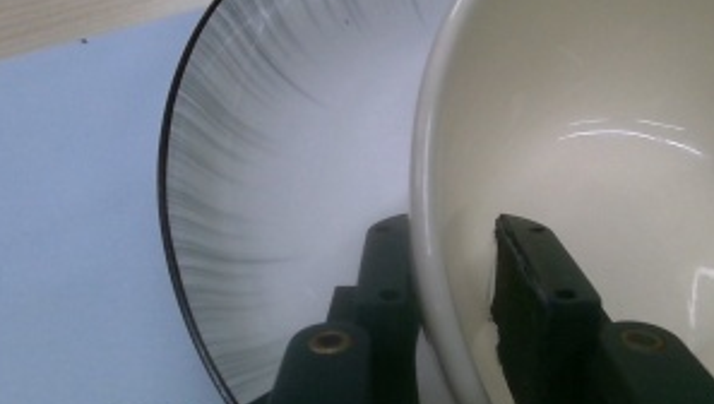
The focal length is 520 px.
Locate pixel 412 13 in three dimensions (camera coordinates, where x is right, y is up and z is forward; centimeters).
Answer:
(1.7, 5.6, 15.6)

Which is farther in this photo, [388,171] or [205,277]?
[388,171]

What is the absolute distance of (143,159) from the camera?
0.450ft

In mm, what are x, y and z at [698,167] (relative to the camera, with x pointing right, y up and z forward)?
(82, 9, 118)

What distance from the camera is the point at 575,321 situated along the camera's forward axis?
6.5cm

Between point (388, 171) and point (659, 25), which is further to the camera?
point (388, 171)

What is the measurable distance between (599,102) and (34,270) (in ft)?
0.444

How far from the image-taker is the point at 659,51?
112mm

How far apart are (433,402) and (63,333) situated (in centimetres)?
8.1

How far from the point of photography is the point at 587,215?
0.385 ft

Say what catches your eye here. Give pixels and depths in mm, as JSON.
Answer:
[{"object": "plate", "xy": [258, 179], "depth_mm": 126}]

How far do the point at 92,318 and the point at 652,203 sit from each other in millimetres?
132

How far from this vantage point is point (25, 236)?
125 mm

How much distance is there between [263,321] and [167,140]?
41 mm

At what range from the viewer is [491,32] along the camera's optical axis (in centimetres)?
10.0

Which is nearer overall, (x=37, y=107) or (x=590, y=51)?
(x=590, y=51)

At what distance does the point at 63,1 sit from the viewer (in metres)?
0.185

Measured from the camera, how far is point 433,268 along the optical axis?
3.07 inches
